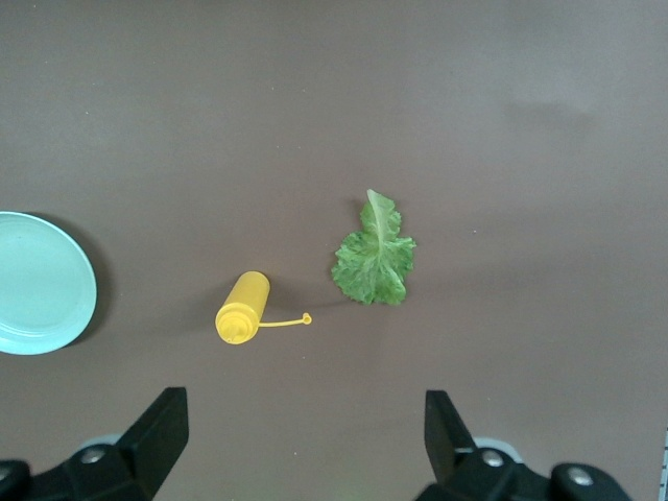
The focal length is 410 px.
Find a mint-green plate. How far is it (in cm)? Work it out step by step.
Position in the image: (47, 277)
Endpoints: (48, 222), (48, 351)
Span in pixels = 351 - 222 = 129 px
Real span: about 18.1 cm
Distance = focal length * real span / span in pixels = 410 * 18.1 / 129 = 57.5 cm
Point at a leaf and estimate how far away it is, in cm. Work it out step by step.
Position in the image: (372, 268)
Endpoints: (357, 300), (400, 216)
Span in pixels = sqrt((400 - 357)^2 + (300 - 216)^2) = 94 px
Real span: about 13.6 cm
Distance = focal length * real span / span in pixels = 410 * 13.6 / 94 = 59.3 cm
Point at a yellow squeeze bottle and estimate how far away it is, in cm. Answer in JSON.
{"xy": [240, 315], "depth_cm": 42.0}
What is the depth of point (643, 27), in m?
0.542
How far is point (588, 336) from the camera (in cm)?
64.4
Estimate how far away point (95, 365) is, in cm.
59.0
